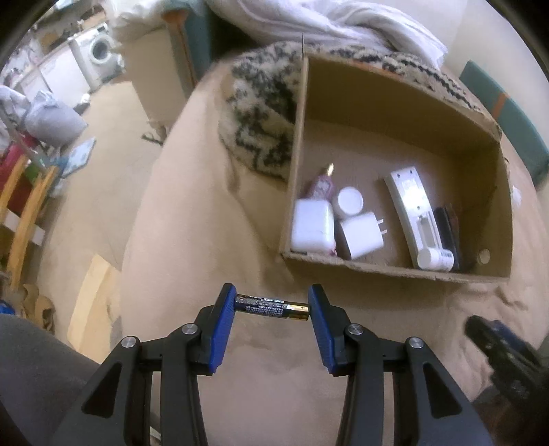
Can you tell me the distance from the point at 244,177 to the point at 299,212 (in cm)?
9.5

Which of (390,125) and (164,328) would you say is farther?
(390,125)

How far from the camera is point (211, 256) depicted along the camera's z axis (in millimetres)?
213

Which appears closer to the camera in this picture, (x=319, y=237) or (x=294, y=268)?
(x=319, y=237)

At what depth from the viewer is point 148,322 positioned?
0.182 metres

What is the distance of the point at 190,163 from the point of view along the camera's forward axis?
26.4 cm

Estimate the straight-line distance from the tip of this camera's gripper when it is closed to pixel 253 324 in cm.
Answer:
8.0

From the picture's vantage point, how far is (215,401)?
15.6 cm

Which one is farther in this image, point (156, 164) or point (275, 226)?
point (156, 164)

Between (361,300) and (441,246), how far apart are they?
0.430ft

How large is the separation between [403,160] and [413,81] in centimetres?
24.7

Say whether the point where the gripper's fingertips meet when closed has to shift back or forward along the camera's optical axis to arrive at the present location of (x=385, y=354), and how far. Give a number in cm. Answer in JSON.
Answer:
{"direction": "back", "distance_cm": 6.6}

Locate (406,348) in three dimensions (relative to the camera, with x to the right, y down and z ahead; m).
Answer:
(0.053, 0.046, 0.063)

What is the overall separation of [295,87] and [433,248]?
0.901 ft

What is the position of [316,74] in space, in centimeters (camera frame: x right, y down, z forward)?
(4.4, -16.0, 16.6)

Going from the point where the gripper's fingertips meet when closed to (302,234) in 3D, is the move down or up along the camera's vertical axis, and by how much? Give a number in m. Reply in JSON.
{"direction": "up", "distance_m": 0.034}

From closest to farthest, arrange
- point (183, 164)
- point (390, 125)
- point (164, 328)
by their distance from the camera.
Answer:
point (164, 328)
point (390, 125)
point (183, 164)

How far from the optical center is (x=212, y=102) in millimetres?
326

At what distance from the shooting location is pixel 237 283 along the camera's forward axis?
203 millimetres

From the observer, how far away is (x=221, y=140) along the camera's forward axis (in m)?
0.269

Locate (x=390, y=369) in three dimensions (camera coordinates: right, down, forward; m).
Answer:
(0.047, 0.054, 0.063)

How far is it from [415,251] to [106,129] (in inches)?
66.38

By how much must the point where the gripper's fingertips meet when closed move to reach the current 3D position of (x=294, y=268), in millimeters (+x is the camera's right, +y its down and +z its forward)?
(23, 0, 83)

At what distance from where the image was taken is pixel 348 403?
0.148ft

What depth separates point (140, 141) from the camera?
91.4 cm

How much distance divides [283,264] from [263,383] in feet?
0.403

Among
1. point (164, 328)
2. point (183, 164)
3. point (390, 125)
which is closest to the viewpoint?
point (164, 328)
